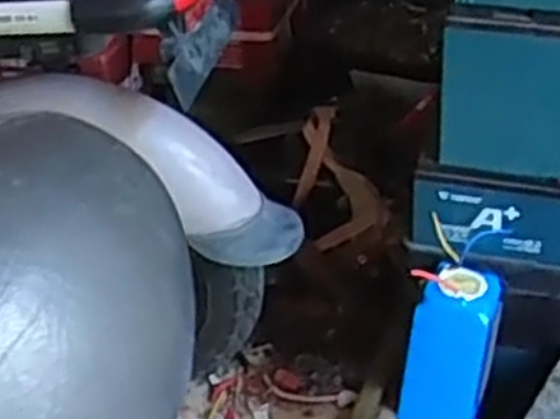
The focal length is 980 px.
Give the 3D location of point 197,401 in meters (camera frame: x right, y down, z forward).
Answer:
(-0.097, 0.226, 1.190)

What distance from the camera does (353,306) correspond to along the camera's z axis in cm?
126.4

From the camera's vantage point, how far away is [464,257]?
3.043ft

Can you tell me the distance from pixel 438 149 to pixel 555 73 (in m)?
0.13

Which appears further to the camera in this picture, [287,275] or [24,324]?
[287,275]

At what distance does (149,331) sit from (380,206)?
1046 mm

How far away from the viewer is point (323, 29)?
1.43m

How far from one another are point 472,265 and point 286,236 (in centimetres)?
18.5

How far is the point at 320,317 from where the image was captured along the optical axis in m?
1.28

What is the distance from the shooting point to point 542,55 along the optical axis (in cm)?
80.6

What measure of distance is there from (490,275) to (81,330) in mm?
767

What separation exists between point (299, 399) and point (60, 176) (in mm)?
993

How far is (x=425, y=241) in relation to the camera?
3.087 ft

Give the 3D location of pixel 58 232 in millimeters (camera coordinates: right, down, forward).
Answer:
(-46, 5, 209)

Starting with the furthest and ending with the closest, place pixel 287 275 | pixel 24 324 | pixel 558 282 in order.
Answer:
1. pixel 287 275
2. pixel 558 282
3. pixel 24 324

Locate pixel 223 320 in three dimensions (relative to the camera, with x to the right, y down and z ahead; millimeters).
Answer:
(-57, 114, 1034)

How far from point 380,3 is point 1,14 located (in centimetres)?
77.2

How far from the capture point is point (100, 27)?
0.81m

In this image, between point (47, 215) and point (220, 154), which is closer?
point (47, 215)

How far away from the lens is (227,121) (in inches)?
51.87

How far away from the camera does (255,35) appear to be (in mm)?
1273

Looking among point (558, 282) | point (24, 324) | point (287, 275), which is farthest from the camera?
point (287, 275)

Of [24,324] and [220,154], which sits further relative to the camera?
[220,154]
